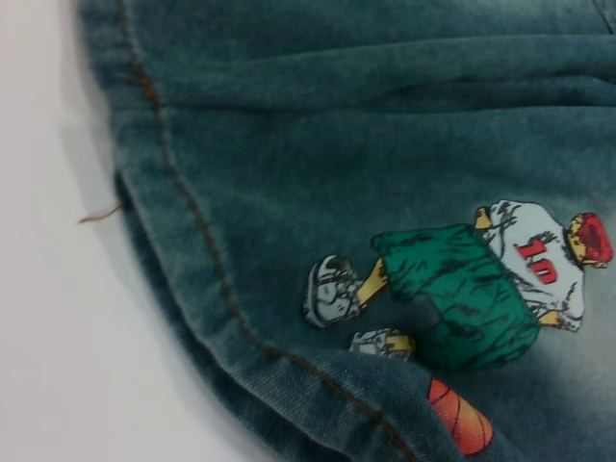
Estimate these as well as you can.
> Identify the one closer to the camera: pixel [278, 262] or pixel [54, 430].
pixel [54, 430]
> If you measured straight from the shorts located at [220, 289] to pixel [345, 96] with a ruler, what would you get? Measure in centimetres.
8.4
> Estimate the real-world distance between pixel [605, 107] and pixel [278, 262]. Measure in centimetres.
16.2
